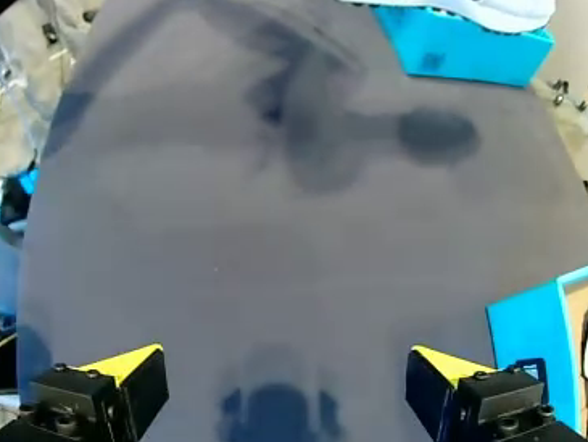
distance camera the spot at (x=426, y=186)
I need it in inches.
17.9

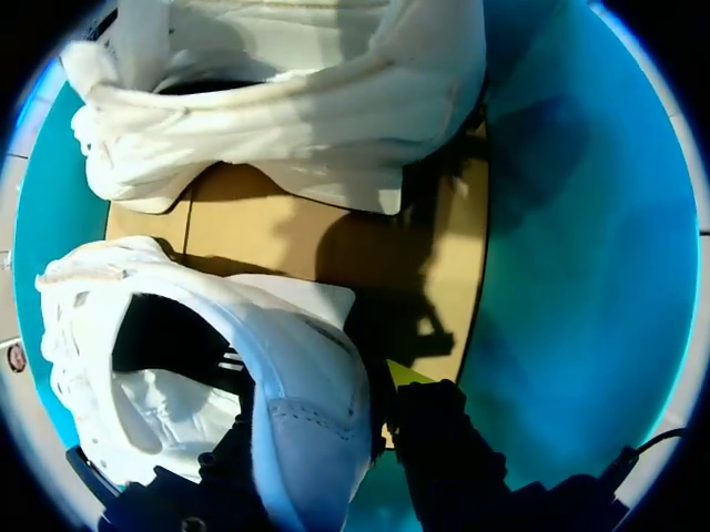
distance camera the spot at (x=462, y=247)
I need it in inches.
5.4

